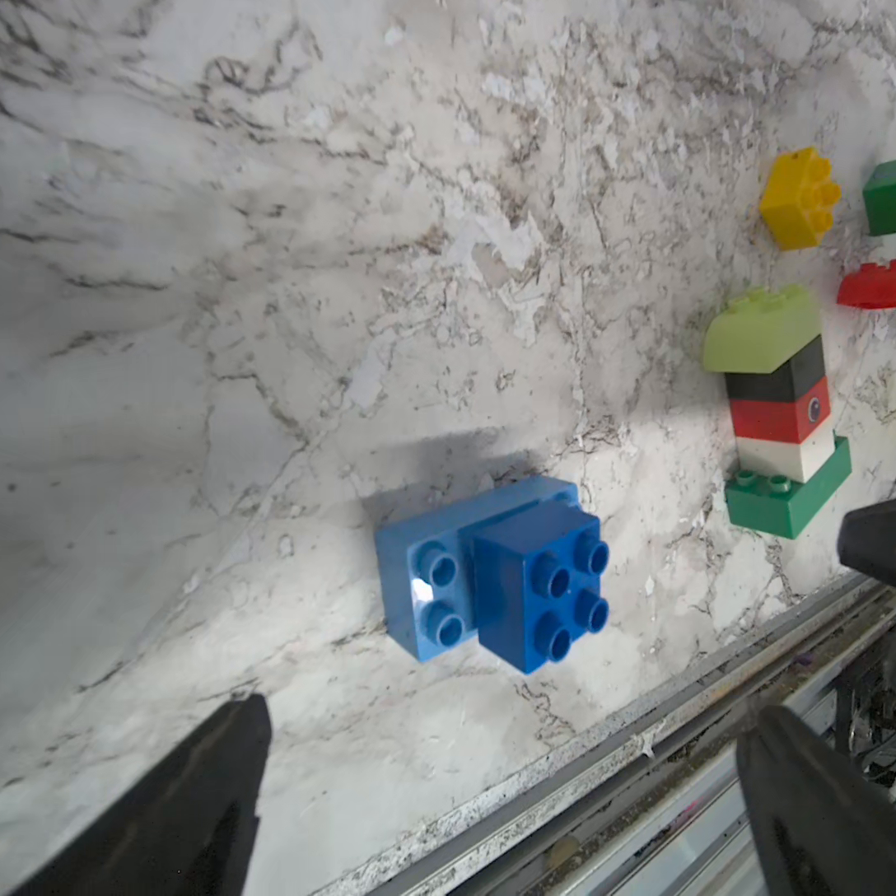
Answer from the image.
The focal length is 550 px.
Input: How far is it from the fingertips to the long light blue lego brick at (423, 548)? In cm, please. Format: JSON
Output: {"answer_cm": 5.7}
